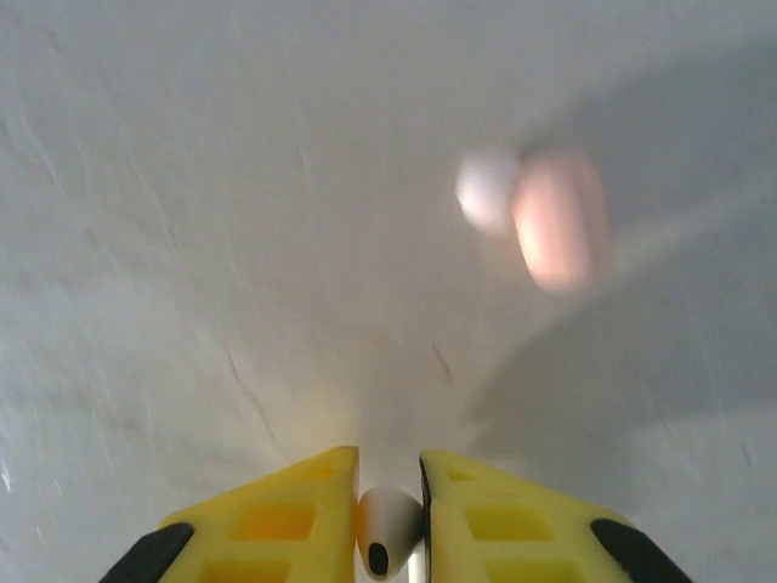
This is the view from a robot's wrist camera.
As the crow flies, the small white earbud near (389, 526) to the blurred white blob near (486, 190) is 6.0 cm.
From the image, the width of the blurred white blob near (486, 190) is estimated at 1.0 cm.
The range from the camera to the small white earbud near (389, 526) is 8.0 cm.
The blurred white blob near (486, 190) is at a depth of 8.2 cm.
